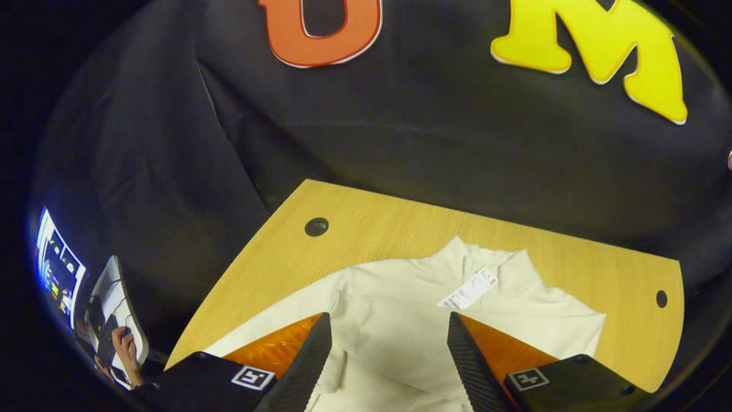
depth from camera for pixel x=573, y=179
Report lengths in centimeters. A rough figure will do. About 33 cm.
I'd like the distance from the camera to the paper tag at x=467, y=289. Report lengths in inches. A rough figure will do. Somewhere near 15 in.
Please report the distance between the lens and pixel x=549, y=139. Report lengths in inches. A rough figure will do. About 12 in from the camera.
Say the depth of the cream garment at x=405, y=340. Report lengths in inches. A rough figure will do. Somewhere near 13 in.
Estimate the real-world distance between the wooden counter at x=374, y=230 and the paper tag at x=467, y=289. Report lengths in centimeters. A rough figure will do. Just about 24 cm.
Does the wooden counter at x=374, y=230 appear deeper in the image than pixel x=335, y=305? Yes
